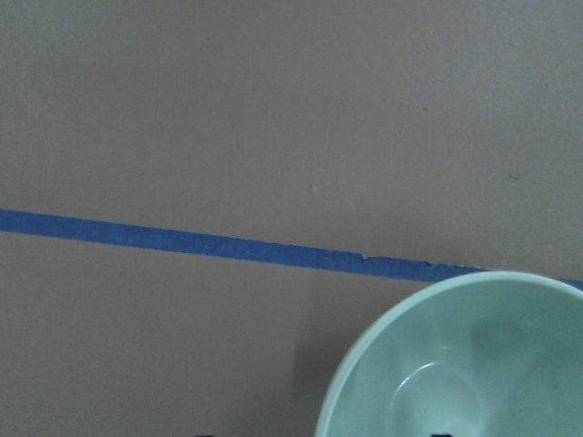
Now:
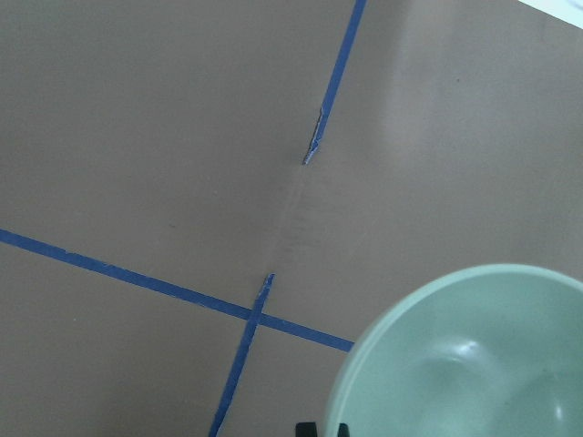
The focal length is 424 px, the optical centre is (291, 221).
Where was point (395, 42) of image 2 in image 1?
out of view
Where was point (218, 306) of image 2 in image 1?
out of view
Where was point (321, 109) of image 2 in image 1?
out of view
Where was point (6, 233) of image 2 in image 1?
[259, 245]
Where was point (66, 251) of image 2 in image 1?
[365, 256]
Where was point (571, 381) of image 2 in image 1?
out of view
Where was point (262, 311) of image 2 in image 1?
out of view
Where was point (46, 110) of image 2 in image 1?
[265, 26]
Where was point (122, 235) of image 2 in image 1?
[446, 209]
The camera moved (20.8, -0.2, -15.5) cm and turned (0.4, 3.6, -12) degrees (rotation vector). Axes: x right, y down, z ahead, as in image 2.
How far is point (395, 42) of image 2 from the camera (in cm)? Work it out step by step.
Match in image 1: out of view, so can't triangulate
Estimated depth ≈ 42.8 cm
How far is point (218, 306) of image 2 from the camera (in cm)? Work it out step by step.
Match in image 1: out of view, so can't triangulate
Estimated depth ≈ 37.1 cm
